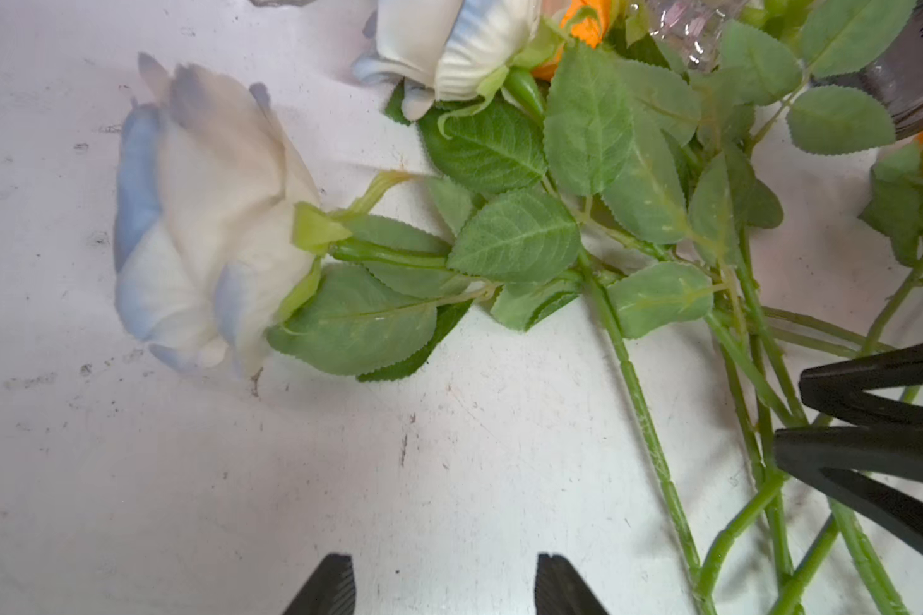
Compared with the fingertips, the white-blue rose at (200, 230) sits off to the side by 5.4 centimetres left.
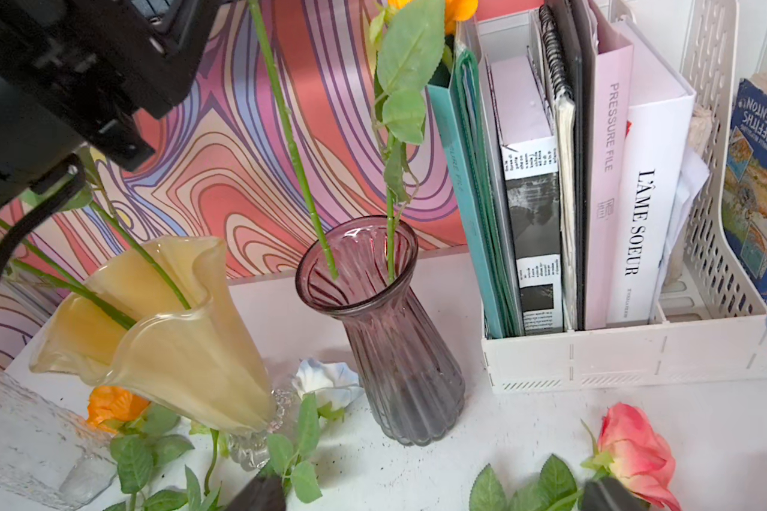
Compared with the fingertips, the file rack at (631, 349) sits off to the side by 17.7 centimetres right.
